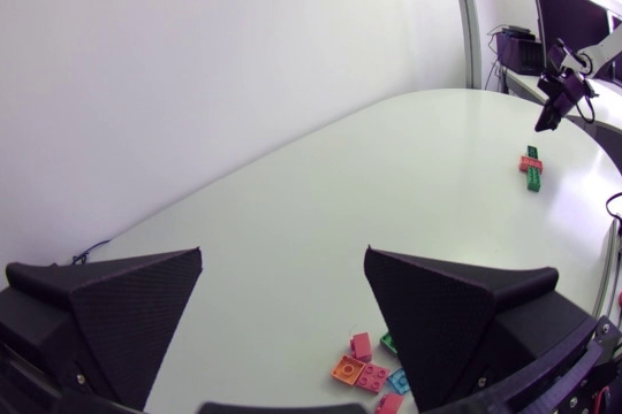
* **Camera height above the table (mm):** 352
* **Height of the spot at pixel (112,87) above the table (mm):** 368
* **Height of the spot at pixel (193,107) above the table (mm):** 222
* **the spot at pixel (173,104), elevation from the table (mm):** 252
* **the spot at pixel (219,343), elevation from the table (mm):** 0
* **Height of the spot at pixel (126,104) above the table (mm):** 310
